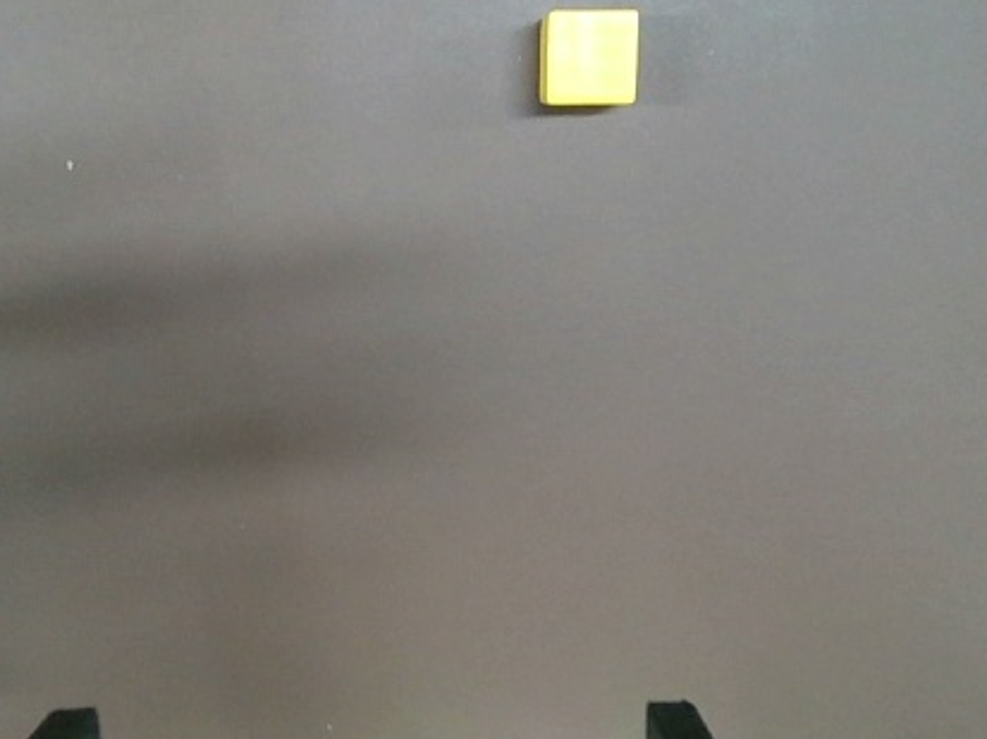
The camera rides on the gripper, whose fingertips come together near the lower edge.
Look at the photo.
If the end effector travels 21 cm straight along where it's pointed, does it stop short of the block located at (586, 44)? Yep.
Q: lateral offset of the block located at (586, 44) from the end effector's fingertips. 0.098 m right.
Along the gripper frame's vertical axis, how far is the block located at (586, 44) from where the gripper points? 0.205 m up.
